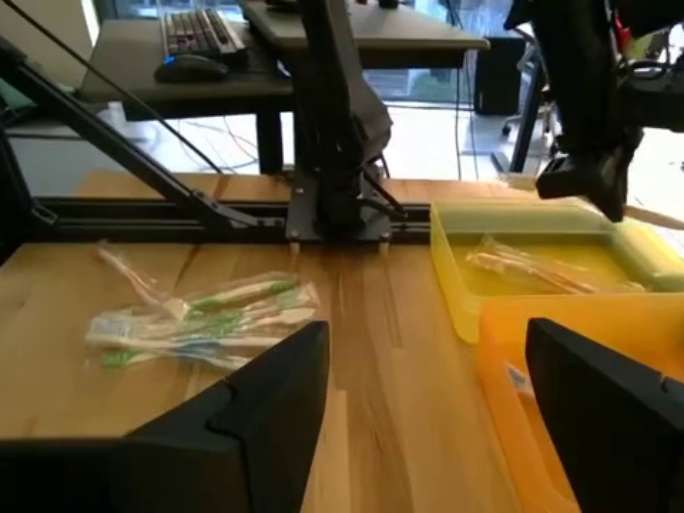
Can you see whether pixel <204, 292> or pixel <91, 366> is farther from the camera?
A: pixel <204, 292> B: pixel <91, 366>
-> A
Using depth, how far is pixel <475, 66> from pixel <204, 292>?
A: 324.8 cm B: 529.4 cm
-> A
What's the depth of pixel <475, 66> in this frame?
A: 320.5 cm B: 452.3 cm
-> A
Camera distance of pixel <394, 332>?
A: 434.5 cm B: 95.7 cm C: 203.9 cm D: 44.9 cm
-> D
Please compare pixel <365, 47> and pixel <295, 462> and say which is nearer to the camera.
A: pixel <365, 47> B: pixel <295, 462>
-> B
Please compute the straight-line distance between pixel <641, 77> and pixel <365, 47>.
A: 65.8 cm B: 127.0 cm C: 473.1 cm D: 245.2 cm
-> A
